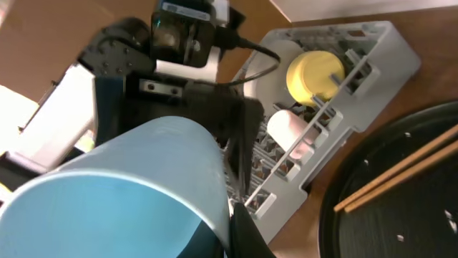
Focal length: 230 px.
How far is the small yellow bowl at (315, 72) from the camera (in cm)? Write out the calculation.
Actual size ≈ 11.3 cm
Edge pixels: (288, 88), (342, 65)
Size in pixels = √((342 - 288)² + (88 - 65)²) = 59 px
Distance = focal length · actual size / size in pixels = 230 · 11.3 / 59 = 44.1 cm
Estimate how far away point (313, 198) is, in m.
0.45
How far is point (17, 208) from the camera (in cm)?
6.8
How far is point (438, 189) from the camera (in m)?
0.30
